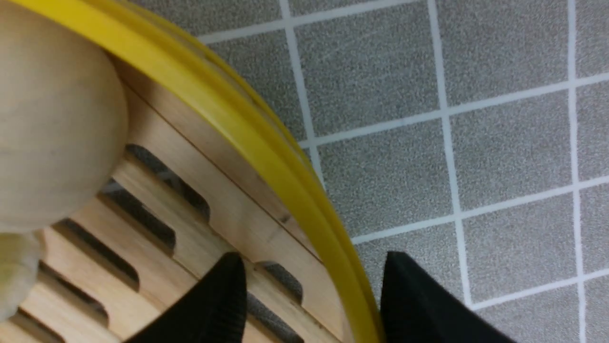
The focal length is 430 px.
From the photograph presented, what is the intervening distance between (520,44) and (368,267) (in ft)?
0.306

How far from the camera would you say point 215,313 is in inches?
3.30

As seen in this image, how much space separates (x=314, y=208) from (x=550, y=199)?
11.8 centimetres

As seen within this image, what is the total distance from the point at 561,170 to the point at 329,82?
9.2 centimetres

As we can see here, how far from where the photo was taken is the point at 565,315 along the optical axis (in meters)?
0.174

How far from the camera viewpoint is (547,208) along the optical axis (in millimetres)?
162

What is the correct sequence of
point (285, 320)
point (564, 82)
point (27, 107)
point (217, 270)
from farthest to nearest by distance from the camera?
point (564, 82) > point (285, 320) > point (217, 270) > point (27, 107)

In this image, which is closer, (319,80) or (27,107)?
(27,107)

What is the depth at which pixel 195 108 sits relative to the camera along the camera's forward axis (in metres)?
0.075

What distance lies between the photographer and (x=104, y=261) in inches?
4.77

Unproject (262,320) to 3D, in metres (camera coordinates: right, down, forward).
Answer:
(-0.014, 0.047, 0.140)

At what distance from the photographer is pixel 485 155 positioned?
6.06 inches

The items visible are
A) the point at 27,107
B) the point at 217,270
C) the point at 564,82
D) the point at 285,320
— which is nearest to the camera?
the point at 27,107

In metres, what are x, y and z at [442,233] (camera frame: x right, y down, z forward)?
(0.050, 0.021, 0.159)

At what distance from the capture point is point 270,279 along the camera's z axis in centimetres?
12.6

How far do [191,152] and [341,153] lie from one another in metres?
0.054

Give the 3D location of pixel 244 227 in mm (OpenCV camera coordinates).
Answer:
(-18, 14, 121)

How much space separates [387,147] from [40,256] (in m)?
0.109

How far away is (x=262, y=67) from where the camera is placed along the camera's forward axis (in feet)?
0.450

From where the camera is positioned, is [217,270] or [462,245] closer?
[217,270]

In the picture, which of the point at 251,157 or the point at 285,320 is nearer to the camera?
the point at 251,157

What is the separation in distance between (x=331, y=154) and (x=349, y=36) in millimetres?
39

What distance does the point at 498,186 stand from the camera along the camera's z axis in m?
0.157
